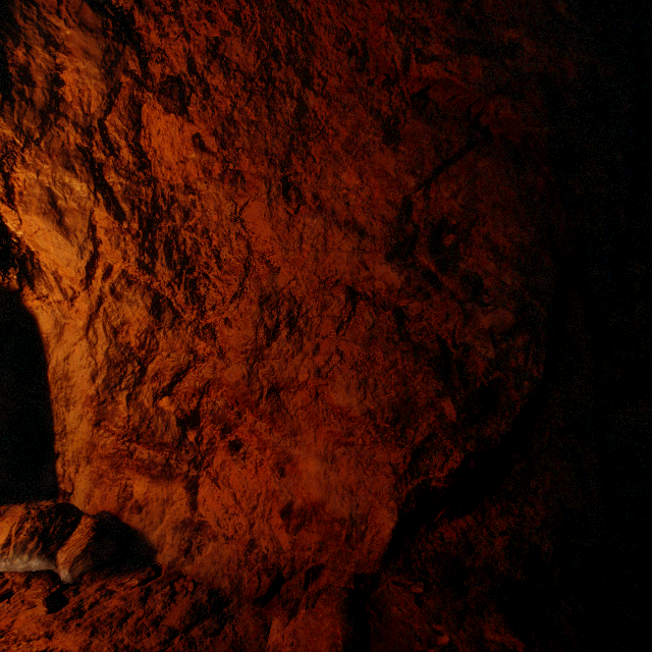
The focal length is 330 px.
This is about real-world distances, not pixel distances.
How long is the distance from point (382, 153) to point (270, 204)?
0.57 meters

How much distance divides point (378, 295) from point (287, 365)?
504 millimetres

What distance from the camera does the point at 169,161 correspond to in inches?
64.4

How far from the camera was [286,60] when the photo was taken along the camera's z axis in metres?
1.51

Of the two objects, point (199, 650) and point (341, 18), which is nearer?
point (199, 650)

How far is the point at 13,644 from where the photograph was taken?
3.56ft

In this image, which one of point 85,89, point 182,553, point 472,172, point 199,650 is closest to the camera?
point 199,650

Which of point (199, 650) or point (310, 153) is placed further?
point (310, 153)

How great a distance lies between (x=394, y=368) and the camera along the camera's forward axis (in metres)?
1.26

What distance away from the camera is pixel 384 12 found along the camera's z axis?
1.47m

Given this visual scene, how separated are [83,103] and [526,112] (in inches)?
82.9

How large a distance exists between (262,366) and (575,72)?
5.98ft

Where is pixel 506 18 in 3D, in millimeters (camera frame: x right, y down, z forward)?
(769, -1306, 1386)

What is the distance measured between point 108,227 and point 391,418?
1.73 meters

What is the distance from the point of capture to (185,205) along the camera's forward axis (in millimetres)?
1656

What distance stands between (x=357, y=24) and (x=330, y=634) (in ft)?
7.40

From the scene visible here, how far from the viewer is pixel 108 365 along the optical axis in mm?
1710

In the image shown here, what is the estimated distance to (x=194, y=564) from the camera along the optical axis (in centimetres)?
144

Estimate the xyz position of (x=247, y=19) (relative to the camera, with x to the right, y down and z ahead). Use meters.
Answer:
(-0.37, -1.43, 1.53)

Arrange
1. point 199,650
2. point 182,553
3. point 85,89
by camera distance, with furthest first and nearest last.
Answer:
point 85,89 → point 182,553 → point 199,650

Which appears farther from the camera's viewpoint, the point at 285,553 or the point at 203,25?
the point at 203,25

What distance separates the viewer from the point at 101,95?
167cm

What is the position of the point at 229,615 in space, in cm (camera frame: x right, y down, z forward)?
(-36, 109, 123)
